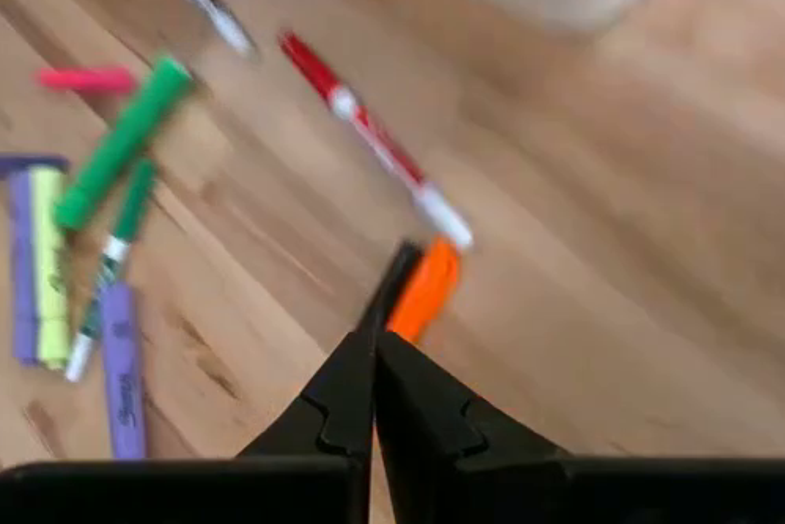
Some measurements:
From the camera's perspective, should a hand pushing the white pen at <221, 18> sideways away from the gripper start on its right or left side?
right
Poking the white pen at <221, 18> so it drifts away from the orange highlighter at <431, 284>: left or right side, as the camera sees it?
right
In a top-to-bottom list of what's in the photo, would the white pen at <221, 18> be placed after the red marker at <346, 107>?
no
